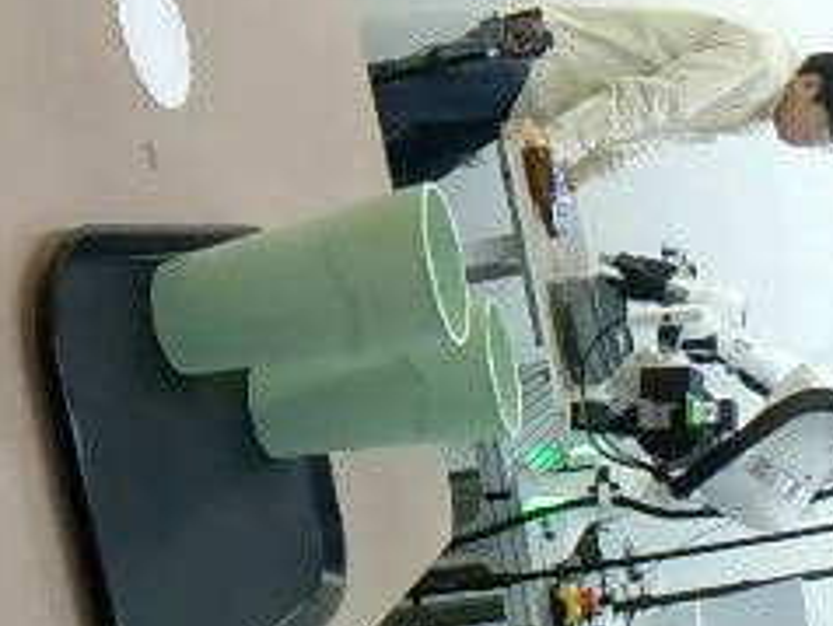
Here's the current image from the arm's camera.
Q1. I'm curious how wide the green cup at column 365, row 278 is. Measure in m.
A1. ~0.07m

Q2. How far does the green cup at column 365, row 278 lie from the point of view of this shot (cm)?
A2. ~62cm

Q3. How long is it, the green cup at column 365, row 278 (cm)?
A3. ~16cm

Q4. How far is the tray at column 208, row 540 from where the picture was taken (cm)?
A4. ~70cm

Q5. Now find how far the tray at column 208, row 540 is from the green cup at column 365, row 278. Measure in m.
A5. ~0.18m

